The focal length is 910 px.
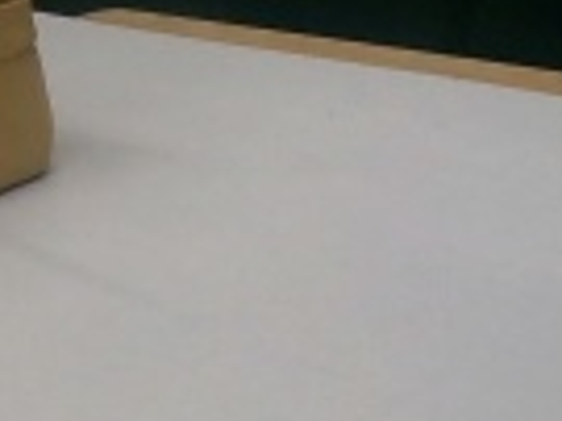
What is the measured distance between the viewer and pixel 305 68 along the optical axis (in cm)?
52.7

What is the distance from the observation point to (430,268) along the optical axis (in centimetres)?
31.2

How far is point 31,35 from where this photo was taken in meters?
0.368

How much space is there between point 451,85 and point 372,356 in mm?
251

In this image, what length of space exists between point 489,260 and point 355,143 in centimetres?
11.8

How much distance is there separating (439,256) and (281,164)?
101 millimetres

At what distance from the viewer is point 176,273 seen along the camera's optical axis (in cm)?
31.1

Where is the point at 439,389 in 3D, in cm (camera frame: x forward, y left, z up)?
(25.0, -4.1, -4.8)

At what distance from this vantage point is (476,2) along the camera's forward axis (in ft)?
4.971

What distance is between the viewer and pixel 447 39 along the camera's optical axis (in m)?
1.519

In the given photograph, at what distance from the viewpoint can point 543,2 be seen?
153.1 centimetres

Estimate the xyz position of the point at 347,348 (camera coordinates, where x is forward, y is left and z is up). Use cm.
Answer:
(26.9, -1.9, -4.0)

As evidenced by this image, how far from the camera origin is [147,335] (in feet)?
0.905

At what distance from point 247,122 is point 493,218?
0.475ft

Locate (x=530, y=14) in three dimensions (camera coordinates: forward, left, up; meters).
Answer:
(1.538, -0.389, 0.309)

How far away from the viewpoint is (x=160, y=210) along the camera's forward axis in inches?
14.10

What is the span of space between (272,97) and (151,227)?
0.155 metres

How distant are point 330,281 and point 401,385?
0.199 feet
